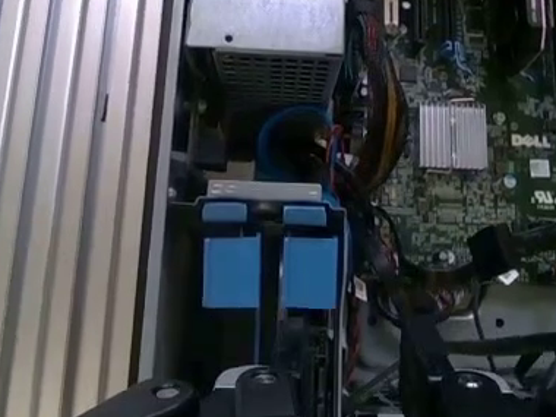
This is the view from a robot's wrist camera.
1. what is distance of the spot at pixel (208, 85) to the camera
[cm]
roughly 25.5 cm
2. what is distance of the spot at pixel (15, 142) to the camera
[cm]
roughly 39.1 cm
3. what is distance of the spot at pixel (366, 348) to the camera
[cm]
roughly 36.0 cm
